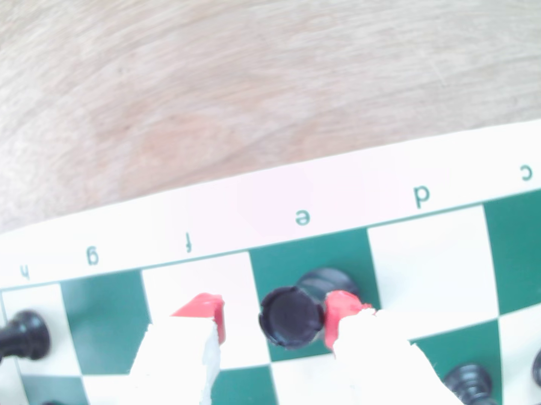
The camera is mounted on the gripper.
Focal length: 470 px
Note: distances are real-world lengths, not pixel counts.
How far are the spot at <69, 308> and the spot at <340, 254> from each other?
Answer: Close to 10 centimeters.
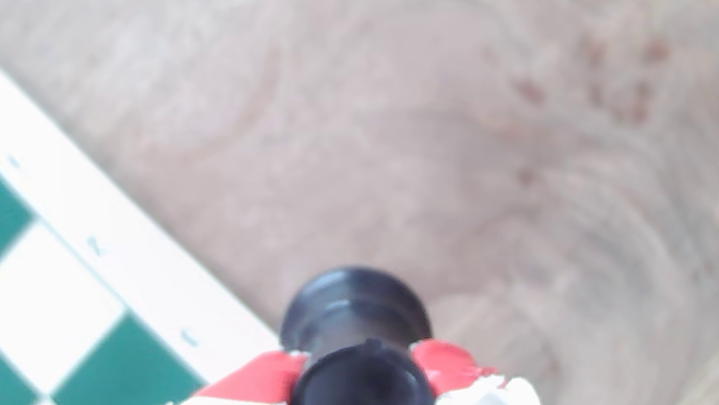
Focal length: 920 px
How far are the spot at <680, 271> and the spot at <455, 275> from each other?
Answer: Close to 6 centimeters.
